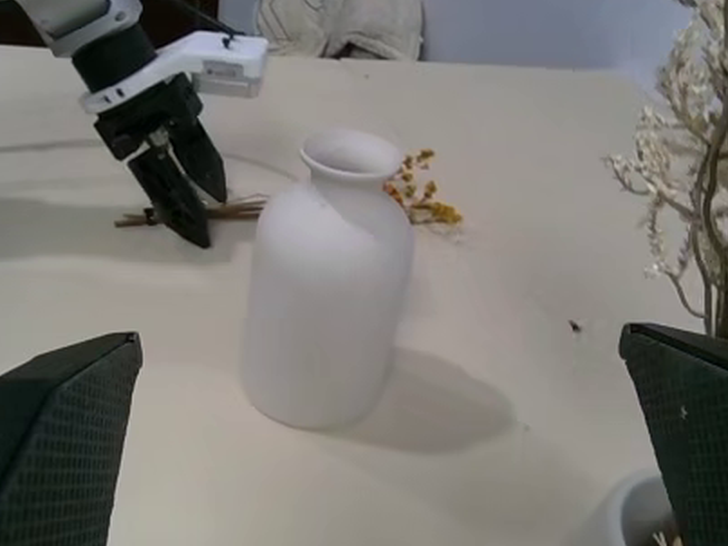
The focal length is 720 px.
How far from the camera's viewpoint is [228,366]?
0.387 meters

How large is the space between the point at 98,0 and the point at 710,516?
39.3 cm

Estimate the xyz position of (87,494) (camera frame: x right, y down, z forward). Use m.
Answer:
(-0.031, 0.025, 0.078)

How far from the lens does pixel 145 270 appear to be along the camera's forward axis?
443 mm

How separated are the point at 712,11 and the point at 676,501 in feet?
0.404

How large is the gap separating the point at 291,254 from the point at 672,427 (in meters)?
0.232

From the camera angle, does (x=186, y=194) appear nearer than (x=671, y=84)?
No

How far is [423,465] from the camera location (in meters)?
0.353

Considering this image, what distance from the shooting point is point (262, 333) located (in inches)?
13.42

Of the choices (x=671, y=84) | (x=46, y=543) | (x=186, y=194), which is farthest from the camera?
(x=186, y=194)

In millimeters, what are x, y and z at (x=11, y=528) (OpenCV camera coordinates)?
(-31, 23, 61)

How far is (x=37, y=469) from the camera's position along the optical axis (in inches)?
2.59

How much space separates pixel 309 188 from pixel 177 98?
0.493 ft

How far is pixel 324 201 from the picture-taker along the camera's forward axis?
1.000ft

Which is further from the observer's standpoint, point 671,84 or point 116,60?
point 116,60

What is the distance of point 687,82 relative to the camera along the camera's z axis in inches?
6.93

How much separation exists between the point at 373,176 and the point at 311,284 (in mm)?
54

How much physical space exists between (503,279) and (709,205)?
12.72 inches

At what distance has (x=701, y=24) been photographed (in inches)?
6.84

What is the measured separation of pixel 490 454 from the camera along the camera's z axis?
1.201 feet

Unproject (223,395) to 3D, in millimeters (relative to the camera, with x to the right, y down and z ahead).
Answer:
(-74, 64, 370)

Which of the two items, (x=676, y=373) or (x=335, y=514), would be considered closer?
(x=676, y=373)

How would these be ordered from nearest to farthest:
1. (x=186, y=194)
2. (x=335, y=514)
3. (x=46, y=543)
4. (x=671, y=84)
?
(x=46, y=543) → (x=671, y=84) → (x=335, y=514) → (x=186, y=194)
